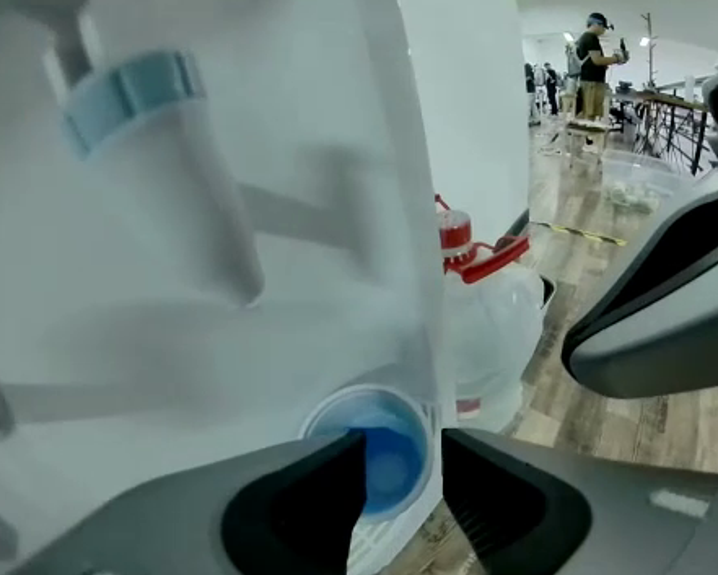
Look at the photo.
Q: i need the depth for the spot at pixel x=562, y=113
Answer in centimeters. Leave out the unit.
A: 183.9
Q: i need the depth for the spot at pixel x=262, y=316
Answer in centimeters. Leave out the unit.
A: 10.0
Q: i need the depth for the spot at pixel x=222, y=223
Answer in centimeters. Leave out the unit.
A: 8.1
Q: i need the depth for the spot at pixel x=261, y=245
Answer in centimeters. Leave out the unit.
A: 9.2
